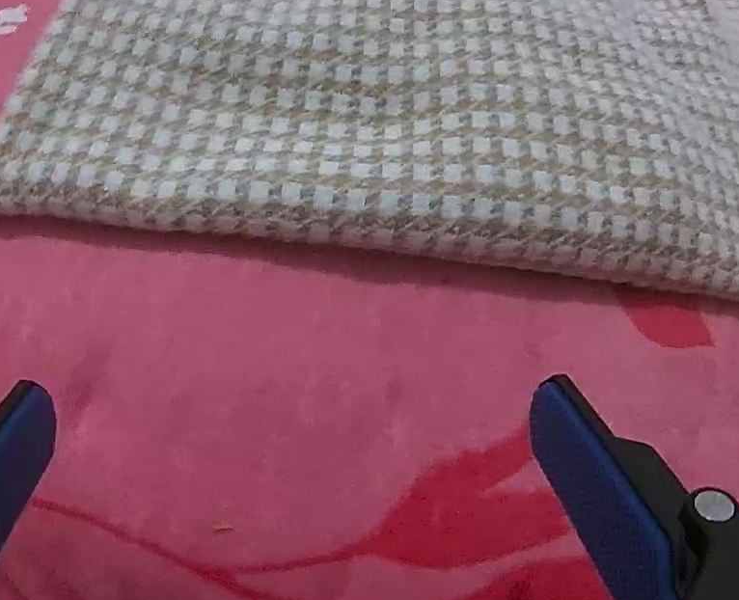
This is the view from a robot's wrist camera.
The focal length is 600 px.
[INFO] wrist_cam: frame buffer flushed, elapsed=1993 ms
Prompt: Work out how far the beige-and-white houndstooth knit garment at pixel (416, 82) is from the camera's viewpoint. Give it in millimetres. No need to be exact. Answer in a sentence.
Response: The camera's distance to the beige-and-white houndstooth knit garment at pixel (416, 82) comes out to 235 mm.

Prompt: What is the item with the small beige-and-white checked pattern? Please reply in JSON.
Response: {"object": "piece of woven or knit fabric"}

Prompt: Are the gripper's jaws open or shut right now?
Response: The gripper's jaws are open.

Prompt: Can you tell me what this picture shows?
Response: A gripper with two blue-padded fingers is held over a pink cover with red leaf-like shapes, with a beige-and-white patterned cloth lying across the top.

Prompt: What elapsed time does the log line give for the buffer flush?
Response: The log line gives an elapsed time of 1993 ms.

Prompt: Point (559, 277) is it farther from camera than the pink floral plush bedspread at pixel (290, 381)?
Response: Yes.

